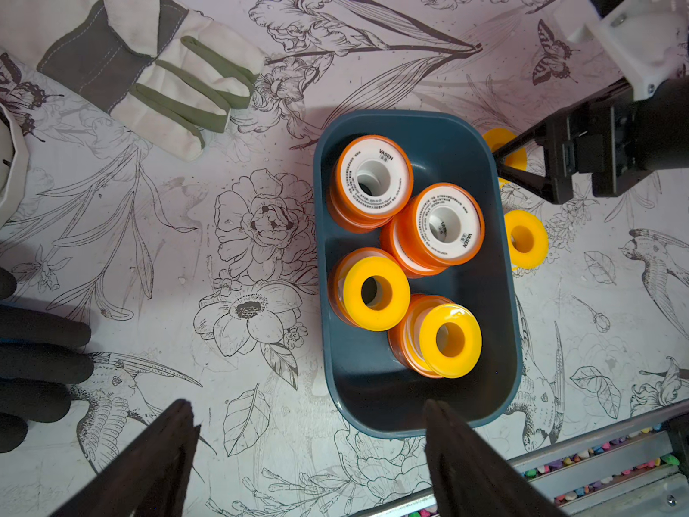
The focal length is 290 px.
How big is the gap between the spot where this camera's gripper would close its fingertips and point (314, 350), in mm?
190

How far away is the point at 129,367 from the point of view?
9.40 inches

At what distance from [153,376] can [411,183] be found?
282mm

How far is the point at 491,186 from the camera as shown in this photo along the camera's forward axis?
0.911 ft

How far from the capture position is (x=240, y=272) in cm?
27.3

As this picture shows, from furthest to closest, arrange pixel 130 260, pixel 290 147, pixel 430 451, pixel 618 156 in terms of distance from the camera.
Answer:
pixel 290 147 → pixel 130 260 → pixel 618 156 → pixel 430 451

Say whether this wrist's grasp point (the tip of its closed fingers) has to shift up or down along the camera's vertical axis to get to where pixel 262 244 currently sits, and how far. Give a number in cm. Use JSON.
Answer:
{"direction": "up", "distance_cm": 6.2}

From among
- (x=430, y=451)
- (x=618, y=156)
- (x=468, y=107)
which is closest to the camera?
(x=430, y=451)

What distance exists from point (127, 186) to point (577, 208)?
497 millimetres

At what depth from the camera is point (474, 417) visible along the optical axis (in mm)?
246

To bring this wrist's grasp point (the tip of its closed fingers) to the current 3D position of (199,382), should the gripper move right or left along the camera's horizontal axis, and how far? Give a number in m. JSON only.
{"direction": "left", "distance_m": 0.122}

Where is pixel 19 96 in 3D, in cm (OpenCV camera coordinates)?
(-31.0, -14.5, 24.1)

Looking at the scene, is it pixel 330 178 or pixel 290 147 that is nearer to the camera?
pixel 330 178

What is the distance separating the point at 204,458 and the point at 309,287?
169 mm

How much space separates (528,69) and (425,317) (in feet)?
1.12

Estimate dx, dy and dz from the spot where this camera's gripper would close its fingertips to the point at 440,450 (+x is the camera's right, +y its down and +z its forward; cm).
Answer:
(3.8, 0.4, -0.5)

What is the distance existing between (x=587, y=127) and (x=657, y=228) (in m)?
0.26

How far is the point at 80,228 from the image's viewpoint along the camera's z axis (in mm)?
242

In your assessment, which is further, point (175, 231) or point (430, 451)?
point (175, 231)

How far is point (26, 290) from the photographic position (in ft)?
0.74

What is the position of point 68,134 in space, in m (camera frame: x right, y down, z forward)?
(-0.265, -0.111, 0.248)

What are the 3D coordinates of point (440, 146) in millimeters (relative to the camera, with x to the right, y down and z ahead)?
(94, -105, 300)

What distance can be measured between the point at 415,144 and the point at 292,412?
0.27 metres

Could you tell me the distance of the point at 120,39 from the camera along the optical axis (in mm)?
264

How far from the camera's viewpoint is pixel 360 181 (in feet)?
0.99

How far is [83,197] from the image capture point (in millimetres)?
245
